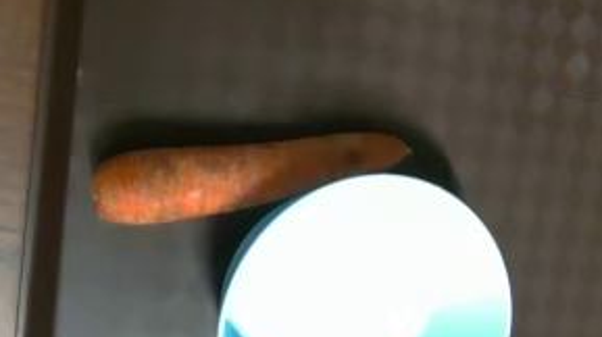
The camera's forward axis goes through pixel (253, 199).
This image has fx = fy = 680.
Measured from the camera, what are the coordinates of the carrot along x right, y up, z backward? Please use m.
(-0.035, 0.005, -0.245)
